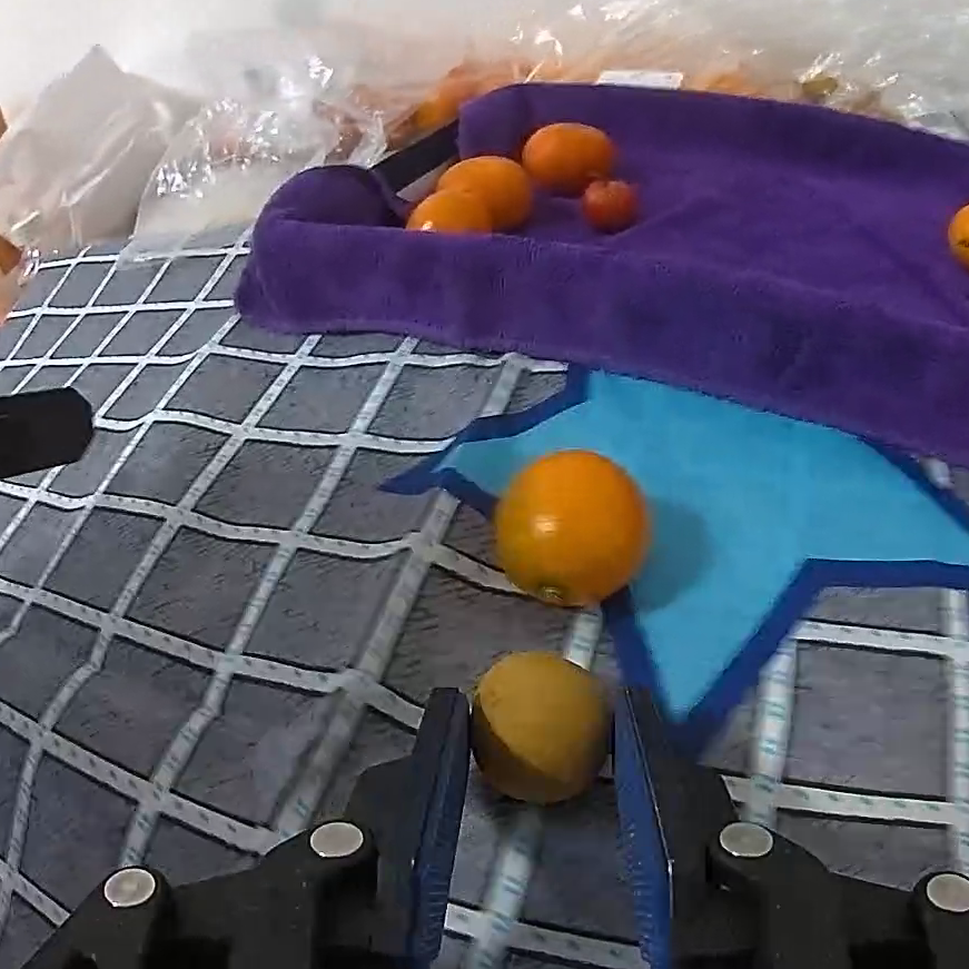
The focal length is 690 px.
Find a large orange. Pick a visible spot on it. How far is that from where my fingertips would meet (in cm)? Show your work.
Where the fingertips would meet: at (546, 725), depth ≈ 12.9 cm
Large orange: at (570, 527), depth ≈ 13.7 cm
Forward = object depth − fingertip depth = 13.7 − 12.9 = 0.8 cm
Right of the fingertips ≈ 0.5 cm
Down from the fingertips ≈ -3.8 cm
Distance = √(forward² + right² + down²) = √(0.8² + 0.5² + (-3.8)²) = 3.9 cm
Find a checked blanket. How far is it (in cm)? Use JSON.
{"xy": [139, 581], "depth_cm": 16.9}
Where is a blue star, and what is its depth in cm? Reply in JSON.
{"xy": [751, 503], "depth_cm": 16.6}
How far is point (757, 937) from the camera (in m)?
0.06
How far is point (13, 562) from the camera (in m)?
0.18
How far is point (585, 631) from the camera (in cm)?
14.8
